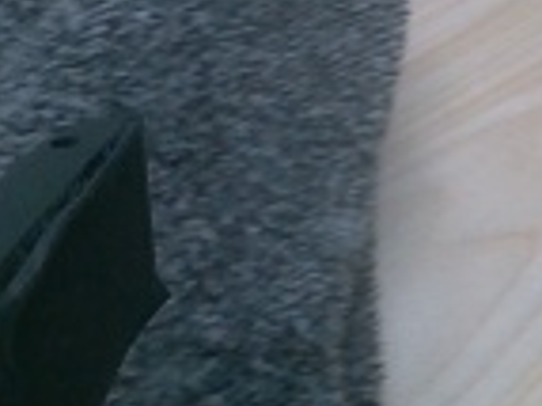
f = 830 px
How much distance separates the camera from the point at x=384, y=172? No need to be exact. around 189 mm
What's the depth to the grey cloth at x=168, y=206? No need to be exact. around 155 mm
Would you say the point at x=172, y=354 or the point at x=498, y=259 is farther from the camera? the point at x=498, y=259
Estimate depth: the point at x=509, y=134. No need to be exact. around 196 mm
